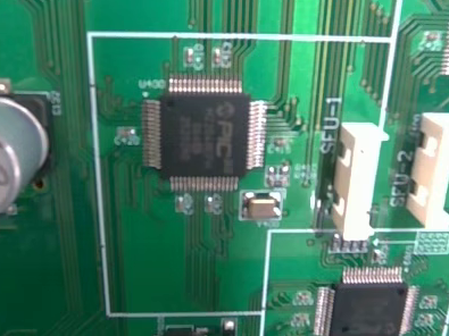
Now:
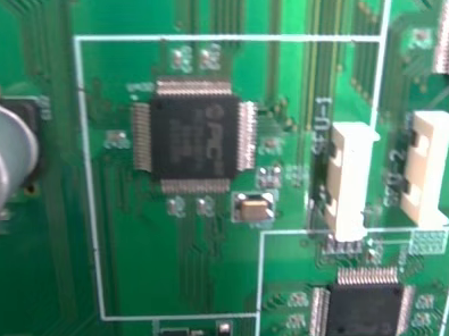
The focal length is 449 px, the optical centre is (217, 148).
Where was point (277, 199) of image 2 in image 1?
[285, 197]
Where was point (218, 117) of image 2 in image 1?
[229, 115]
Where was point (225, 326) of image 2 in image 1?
[230, 323]
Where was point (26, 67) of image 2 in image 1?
[38, 62]
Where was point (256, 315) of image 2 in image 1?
[261, 313]
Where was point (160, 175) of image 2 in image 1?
[170, 172]
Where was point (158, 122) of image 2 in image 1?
[168, 119]
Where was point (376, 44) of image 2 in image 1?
[387, 46]
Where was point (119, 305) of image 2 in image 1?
[125, 302]
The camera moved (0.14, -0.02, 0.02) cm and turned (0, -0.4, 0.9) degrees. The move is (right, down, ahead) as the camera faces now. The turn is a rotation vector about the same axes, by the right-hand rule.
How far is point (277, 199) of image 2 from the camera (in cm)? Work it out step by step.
In image 1: (285, 197)
Lens distortion: small
Corrected for the turn = (285, 197) rotated by (0, 0.4, -0.9) degrees = (289, 196)
Shift in x = 289 − 277 = 12 px
Pixels from centre = 289 − 217 = 72 px
Depth = (focal length × move right − pixels from centre × move ahead) / shift = (449 × 0.14 − 72 × 0.02) / 12 = (62.86 − 1.44) / 12 = 61.42 / 12 = 5.1 cm
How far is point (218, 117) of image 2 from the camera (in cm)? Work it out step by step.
In image 1: (229, 115)
Lens distortion: small
Corrected for the turn = (229, 115) rotated by (0, 0.4, -0.9) degrees = (232, 115)
Shift in x = 232 − 218 = 14 px
Pixels from centre = 232 − 217 = 15 px
Depth = (focal length × move right − pixels from centre × move ahead) / shift = (449 × 0.14 − 15 × 0.02) / 14 = (62.86 − 0.3) / 14 = 62.56 / 14 = 4.5 cm
